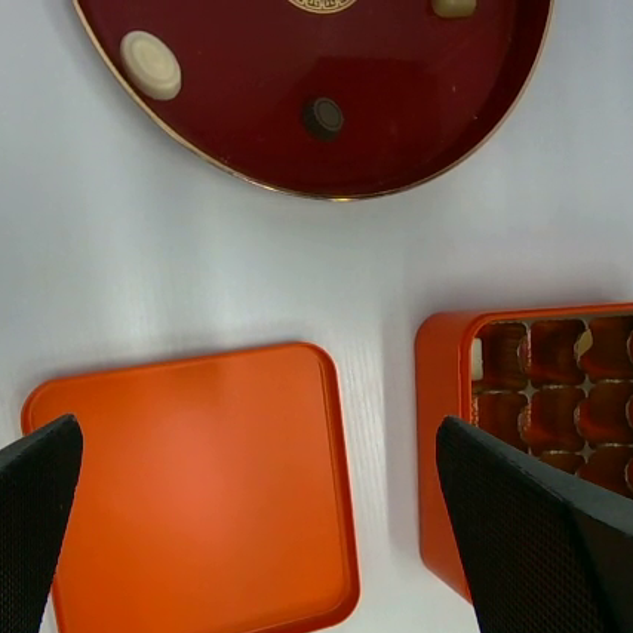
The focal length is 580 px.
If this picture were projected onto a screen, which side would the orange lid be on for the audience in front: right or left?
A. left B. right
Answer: A.
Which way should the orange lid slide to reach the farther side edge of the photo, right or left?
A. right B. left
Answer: A.
